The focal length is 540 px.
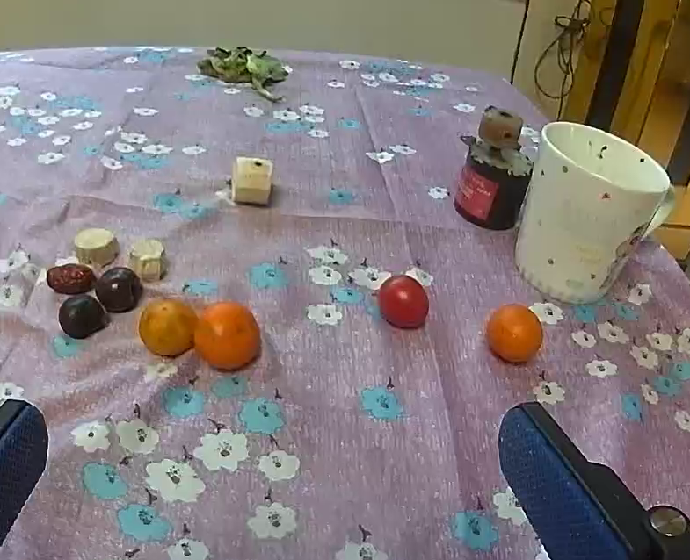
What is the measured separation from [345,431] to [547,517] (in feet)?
0.59

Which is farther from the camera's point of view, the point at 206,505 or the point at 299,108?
the point at 299,108

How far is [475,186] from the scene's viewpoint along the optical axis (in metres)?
0.42

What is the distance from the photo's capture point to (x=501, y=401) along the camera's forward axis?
0.958 feet

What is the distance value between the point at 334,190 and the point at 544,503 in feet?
1.22

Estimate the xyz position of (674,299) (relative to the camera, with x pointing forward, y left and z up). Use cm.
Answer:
(36.0, -25.5, -1.9)

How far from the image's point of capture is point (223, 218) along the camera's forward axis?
38.6 centimetres

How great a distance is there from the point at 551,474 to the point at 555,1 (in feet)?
5.14

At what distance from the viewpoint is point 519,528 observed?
229 millimetres

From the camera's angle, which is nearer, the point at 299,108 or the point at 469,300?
the point at 469,300

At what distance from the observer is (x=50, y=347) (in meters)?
0.27

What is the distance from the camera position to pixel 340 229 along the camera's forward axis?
397 millimetres

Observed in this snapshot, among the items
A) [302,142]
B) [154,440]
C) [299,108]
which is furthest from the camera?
[299,108]

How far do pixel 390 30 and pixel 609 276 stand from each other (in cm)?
116.2

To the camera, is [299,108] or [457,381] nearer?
[457,381]

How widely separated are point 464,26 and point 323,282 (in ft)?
4.10

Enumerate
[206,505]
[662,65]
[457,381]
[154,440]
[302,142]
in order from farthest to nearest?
1. [662,65]
2. [302,142]
3. [457,381]
4. [154,440]
5. [206,505]

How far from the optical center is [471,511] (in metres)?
0.23

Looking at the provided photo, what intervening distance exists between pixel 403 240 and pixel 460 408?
0.15 meters

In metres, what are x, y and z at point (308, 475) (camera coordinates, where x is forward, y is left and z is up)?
(0.241, 0.015, -0.091)

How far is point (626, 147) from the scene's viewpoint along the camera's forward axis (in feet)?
1.20

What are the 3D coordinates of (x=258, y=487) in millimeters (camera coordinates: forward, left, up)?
(232, 37, -95)

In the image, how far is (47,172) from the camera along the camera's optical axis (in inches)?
16.06
